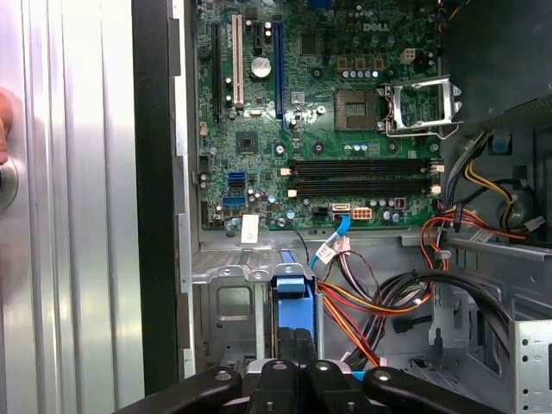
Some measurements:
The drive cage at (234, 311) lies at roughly 358mm from the camera.
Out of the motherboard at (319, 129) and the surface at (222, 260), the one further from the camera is the motherboard at (319, 129).
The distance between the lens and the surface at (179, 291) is 190mm.
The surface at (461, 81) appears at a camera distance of 320mm.
